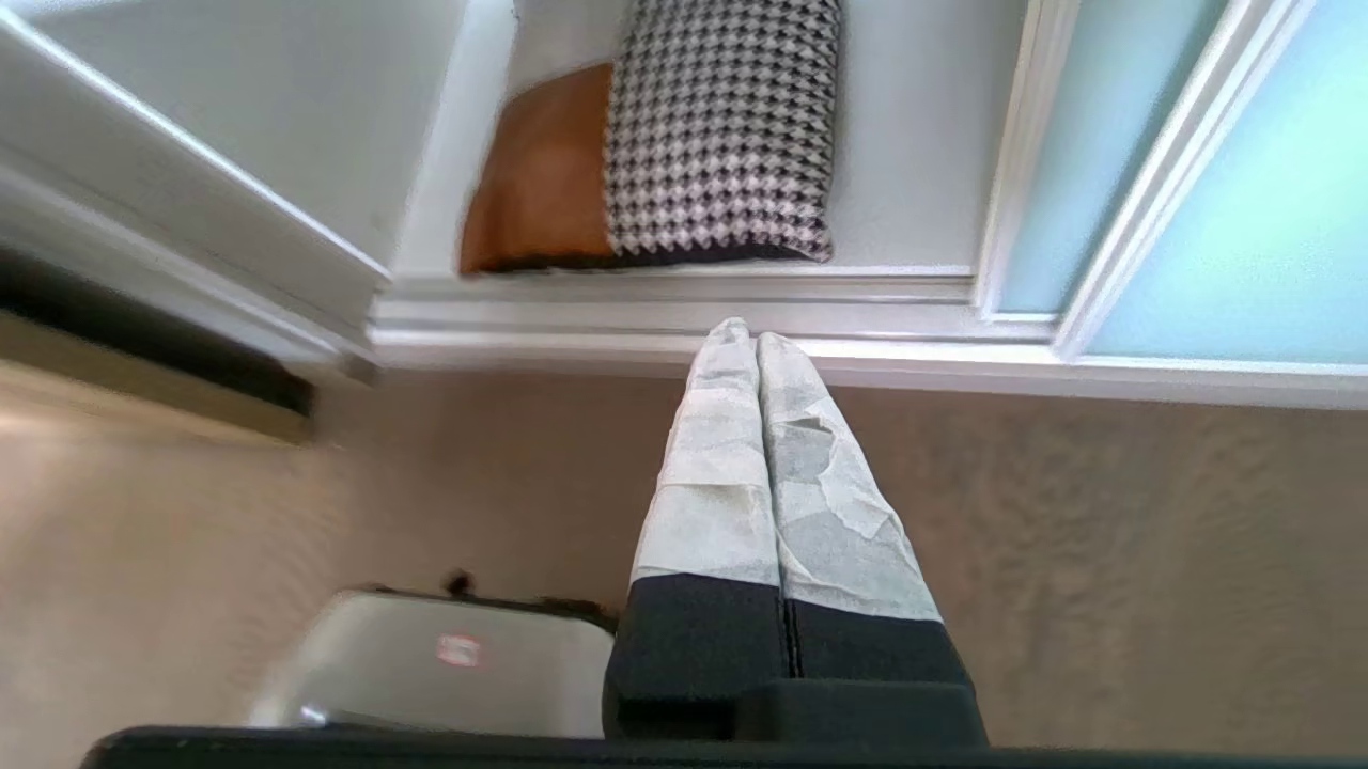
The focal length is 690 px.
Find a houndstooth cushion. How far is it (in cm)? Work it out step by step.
Position in the image: (724, 67)
Edge pixels: (607, 130), (832, 130)
Apparent size = 832 - 607 = 225 px
True size ≈ 23.0 cm
Depth = focal length * true size / apparent size = 690 * 23.0 / 225 = 70.5 cm
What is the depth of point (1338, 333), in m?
0.529
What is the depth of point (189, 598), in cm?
94.0
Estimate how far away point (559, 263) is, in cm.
77.4
